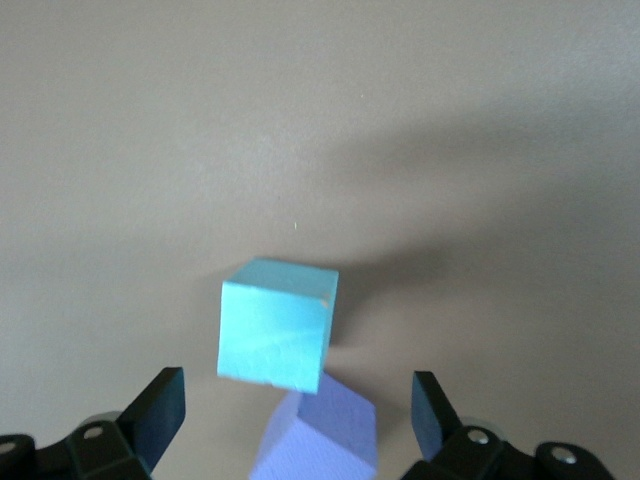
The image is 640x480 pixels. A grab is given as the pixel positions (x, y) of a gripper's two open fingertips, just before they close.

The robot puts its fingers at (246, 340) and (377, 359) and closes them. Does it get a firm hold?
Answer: No

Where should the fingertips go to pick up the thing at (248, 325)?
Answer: [[219, 302], [346, 335]]

